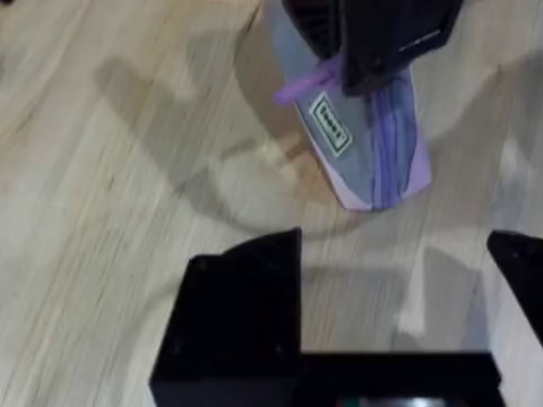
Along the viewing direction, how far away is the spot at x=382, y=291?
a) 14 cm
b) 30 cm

b

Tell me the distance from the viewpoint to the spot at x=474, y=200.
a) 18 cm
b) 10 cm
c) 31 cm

c

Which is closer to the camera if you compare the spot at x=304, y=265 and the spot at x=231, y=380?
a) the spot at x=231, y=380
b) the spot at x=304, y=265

a

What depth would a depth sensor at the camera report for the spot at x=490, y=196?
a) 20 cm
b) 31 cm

b

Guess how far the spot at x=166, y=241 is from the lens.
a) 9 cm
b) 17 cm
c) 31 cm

c

